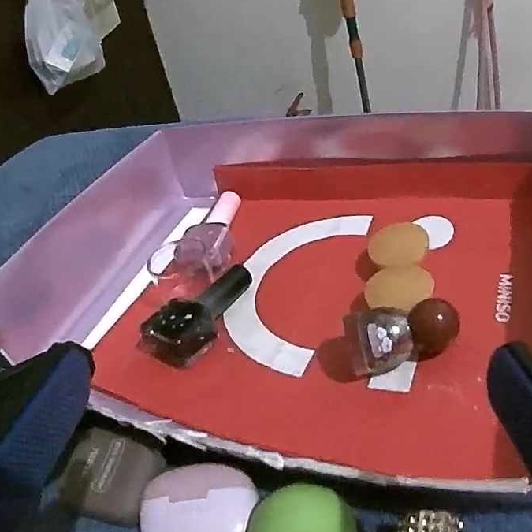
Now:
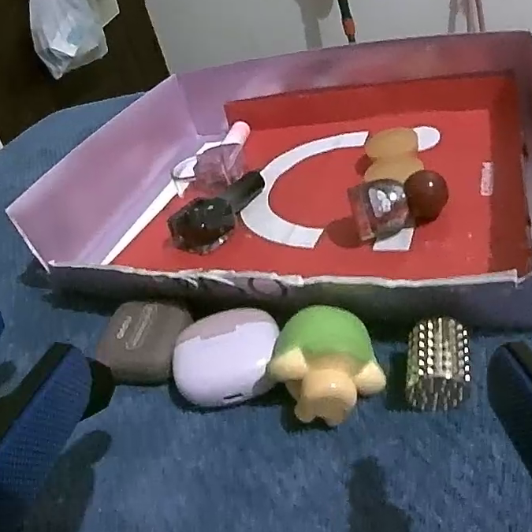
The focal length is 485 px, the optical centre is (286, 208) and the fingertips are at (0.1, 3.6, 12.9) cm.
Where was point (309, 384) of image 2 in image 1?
out of view
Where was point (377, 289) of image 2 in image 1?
[366, 482]
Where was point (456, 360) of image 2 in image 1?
out of view
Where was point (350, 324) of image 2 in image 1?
[331, 517]
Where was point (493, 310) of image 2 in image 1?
[495, 500]
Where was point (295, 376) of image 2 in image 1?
out of view
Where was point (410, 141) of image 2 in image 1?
[419, 244]
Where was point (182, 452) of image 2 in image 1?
out of view
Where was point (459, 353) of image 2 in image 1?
out of view
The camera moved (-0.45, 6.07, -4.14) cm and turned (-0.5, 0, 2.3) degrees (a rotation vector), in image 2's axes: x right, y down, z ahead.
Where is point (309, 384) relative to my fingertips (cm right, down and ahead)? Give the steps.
In image 1: out of view, so can't triangulate
Depth ≈ 17.4 cm
Right of the camera ≈ 0.8 cm
Down from the camera ≈ 6.6 cm
From the fingertips = (right, down, depth) − fingertips = (0.8, 6.6, 17.4) − (0.1, 3.6, 12.9) = (0.7, 3.0, 4.5) cm
Would closing now pinch that exact spot? no
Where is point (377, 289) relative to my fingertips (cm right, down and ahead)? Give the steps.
In image 1: (366, 482)
Lens distortion: too large to triangulate
Depth ≈ 19.1 cm
Right of the camera = (x − centre x) × depth / focal length = (377 − 286) × 19.1 / 485 = 3.6 cm
Down from the camera = (y − centre y) × depth / focal length = (289 − 208) × 19.1 / 485 = 3.2 cm
From the fingertips = (right, down, depth) − fingertips = (3.6, 3.2, 19.1) − (0.1, 3.6, 12.9) = (3.5, -0.4, 6.2) cm
Would closing now pinch that exact spot? no
